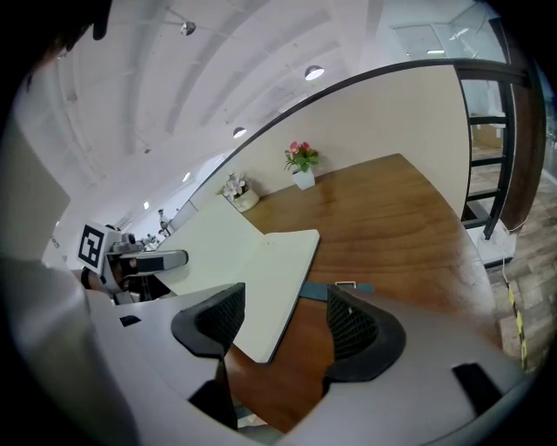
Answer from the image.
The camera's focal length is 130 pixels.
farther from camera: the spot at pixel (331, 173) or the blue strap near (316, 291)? spot at pixel (331, 173)
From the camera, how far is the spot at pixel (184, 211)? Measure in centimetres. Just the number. 134.5
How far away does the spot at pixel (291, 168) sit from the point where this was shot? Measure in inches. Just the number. 20.6
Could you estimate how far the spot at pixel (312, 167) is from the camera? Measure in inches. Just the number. 19.0
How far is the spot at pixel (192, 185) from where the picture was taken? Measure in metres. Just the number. 4.050
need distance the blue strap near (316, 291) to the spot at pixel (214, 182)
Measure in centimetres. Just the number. 87.6
